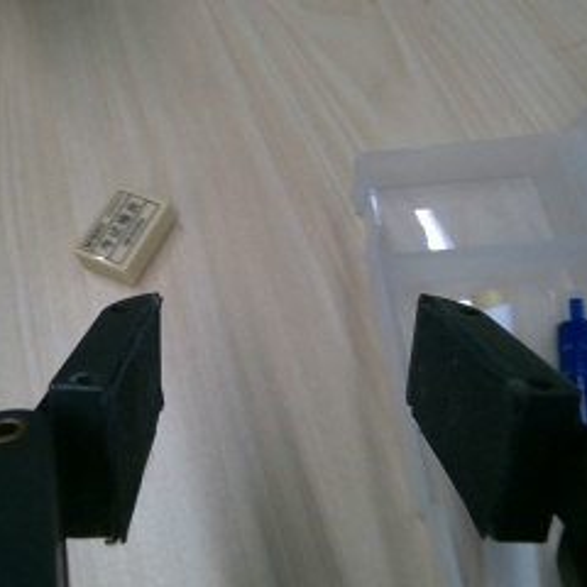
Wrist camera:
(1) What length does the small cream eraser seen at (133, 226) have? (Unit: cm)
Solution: Roughly 3 cm.
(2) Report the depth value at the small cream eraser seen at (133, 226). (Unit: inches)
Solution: Roughly 7 in from the viewpoint.
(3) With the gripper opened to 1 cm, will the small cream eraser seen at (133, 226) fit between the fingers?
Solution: No.
